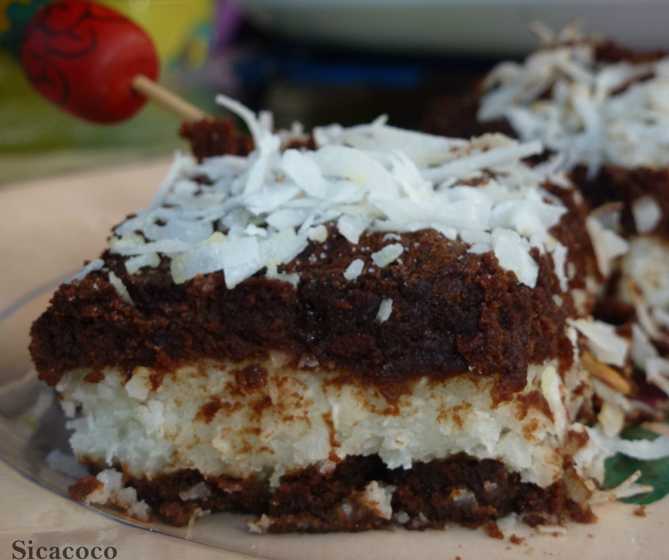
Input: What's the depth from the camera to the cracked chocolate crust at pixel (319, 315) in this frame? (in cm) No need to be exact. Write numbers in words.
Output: eleven centimetres
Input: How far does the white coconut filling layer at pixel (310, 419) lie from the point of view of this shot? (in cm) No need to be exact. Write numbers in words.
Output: twelve centimetres
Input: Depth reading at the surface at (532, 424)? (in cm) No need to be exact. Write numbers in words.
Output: twelve centimetres
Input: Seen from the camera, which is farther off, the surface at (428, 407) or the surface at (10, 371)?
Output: the surface at (10, 371)
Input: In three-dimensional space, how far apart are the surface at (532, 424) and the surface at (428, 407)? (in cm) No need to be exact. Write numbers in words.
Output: one centimetre
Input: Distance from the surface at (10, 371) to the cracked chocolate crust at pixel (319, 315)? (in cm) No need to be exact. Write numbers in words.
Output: five centimetres
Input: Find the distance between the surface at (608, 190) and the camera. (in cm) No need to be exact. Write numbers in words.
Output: sixteen centimetres
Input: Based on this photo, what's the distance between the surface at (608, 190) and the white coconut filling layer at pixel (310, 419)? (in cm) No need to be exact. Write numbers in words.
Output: seven centimetres
